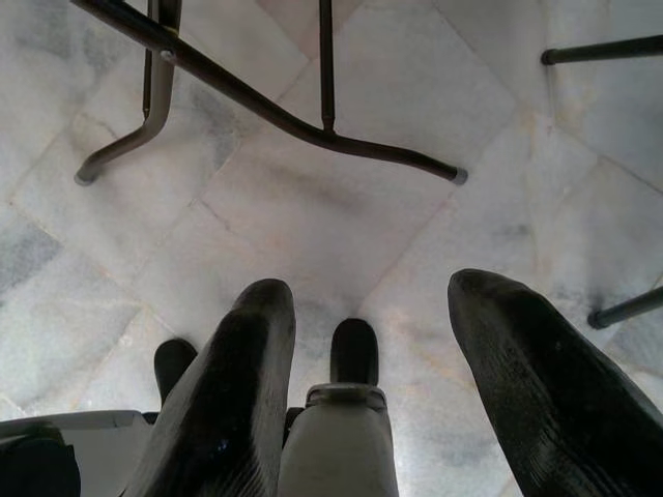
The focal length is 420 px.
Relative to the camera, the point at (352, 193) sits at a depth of 26.8 inches.
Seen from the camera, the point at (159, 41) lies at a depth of 14.3 inches.
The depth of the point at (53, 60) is 30.2 inches.
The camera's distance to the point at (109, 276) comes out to 27.3 inches.
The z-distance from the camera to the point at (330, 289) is 26.2 inches.
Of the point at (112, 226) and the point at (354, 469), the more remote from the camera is the point at (112, 226).
